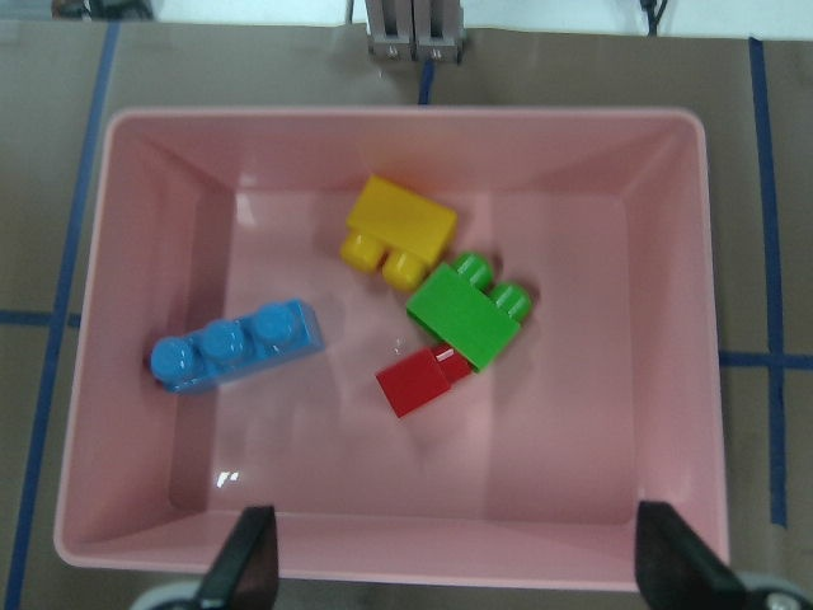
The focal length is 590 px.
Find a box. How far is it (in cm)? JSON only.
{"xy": [510, 483], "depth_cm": 38.1}
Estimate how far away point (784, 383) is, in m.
0.384
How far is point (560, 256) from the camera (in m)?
0.404
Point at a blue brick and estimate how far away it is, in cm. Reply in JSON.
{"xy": [205, 359], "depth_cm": 35.8}
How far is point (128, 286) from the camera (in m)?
0.344
